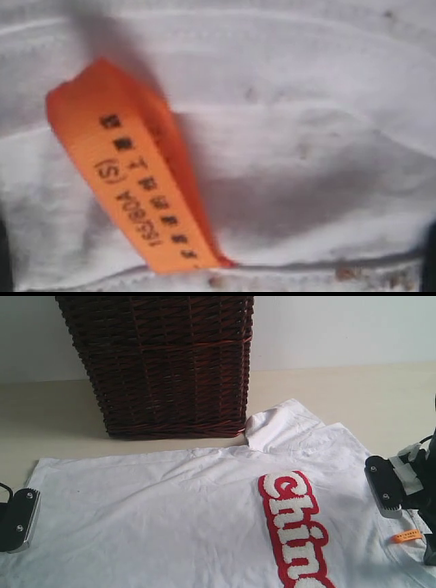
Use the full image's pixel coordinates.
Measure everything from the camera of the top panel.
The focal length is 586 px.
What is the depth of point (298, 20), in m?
0.09
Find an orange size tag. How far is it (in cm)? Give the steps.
Pixel: (142, 170)
Opposite edges: (101, 205), (188, 148)
Span in pixels = sqrt((188 - 101)^2 + (205 - 148)^2) = 104 px
Physical span ≈ 1.8 cm
Depth = focal length * physical span / span in pixels = 586 * 1.8 / 104 = 10.1 cm
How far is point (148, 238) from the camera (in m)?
0.11
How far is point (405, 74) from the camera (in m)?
0.09
